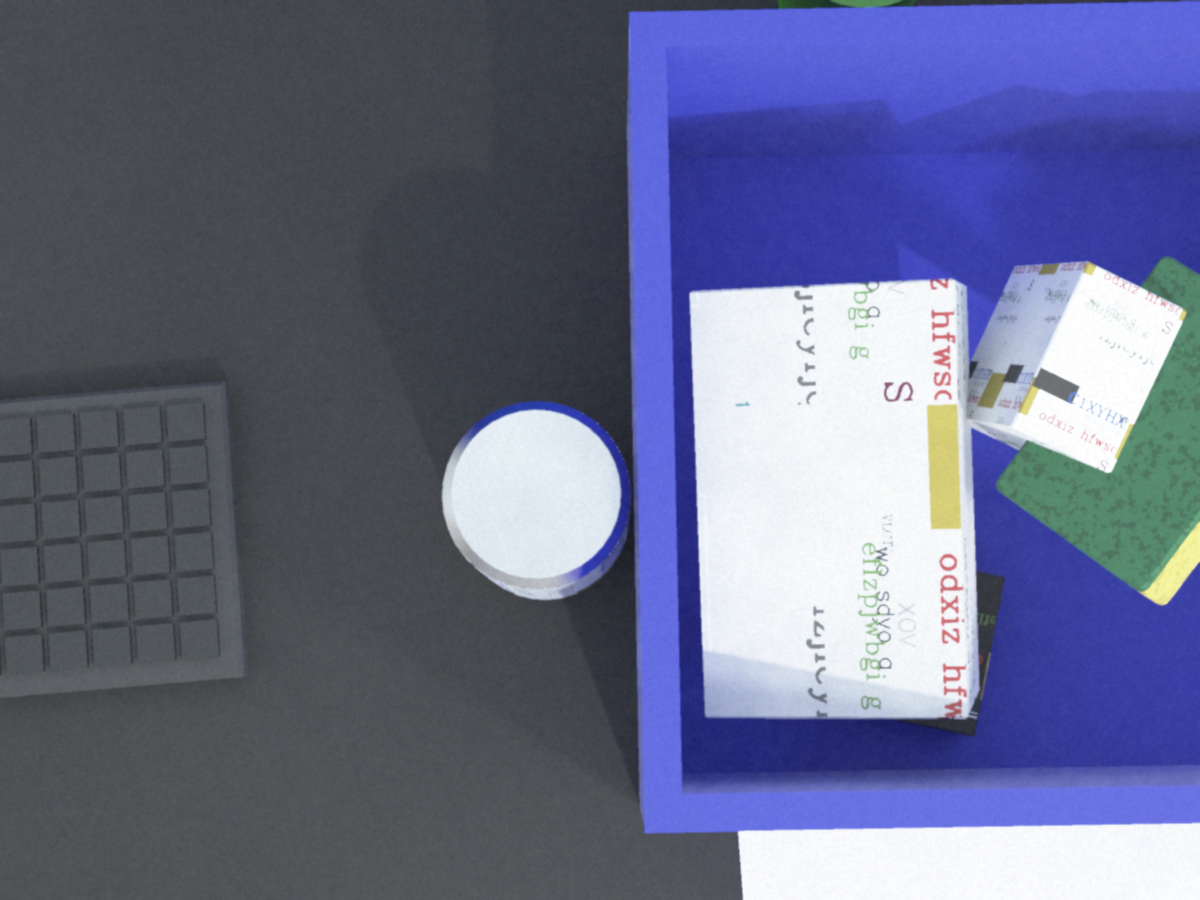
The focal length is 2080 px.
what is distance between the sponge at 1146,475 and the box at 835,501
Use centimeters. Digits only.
11.3
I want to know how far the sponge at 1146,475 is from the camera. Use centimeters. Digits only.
75.3
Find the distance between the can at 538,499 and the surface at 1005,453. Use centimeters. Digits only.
23.1
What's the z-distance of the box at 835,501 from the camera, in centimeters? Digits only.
78.1
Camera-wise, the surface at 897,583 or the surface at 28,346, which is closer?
surface at 897,583
